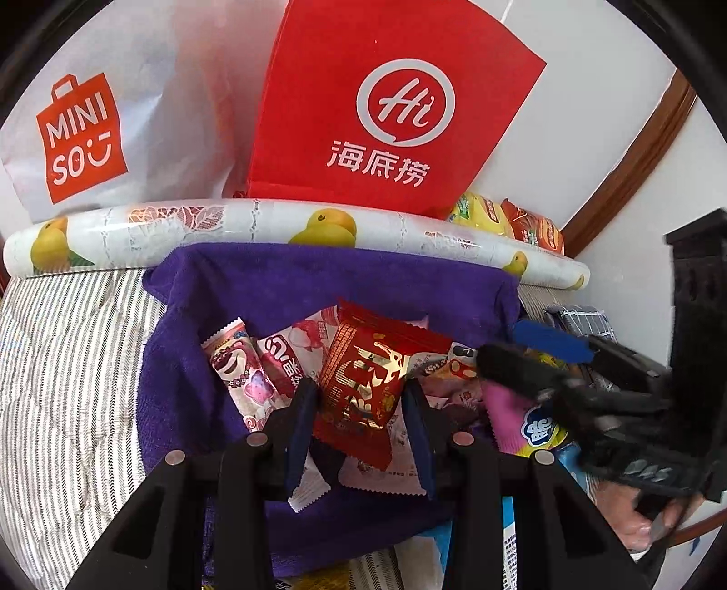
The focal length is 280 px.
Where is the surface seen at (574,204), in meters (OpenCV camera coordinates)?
(0.497, -0.257, 0.463)

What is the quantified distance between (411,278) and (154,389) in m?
0.22

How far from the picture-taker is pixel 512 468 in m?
0.07

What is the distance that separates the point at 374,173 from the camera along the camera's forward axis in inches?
9.19

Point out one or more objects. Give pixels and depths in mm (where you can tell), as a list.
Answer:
- red paper bag [386, 114]: 182 mm
- white MINISO bag [82, 136]
- red snack packet [364, 377]: 114 mm
- fruit-printed roll [227, 223]: 175 mm
- purple towel [318, 282]: 223 mm

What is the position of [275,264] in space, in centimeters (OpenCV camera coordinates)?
(-6.3, -3.9, 20.3)

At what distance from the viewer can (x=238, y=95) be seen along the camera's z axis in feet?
0.65

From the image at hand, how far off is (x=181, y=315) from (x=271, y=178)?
0.15 m

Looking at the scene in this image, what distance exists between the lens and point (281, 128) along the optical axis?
17.8 cm

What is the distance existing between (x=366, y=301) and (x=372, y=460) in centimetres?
14.6

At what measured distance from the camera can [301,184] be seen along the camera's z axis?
0.754 ft

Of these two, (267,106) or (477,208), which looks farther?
(477,208)

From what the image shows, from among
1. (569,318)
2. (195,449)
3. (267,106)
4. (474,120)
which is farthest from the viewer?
(569,318)

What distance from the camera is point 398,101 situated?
0.564 ft

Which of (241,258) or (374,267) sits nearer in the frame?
(241,258)

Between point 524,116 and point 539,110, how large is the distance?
0.106 feet

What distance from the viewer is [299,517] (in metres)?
0.12

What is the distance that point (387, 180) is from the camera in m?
0.24
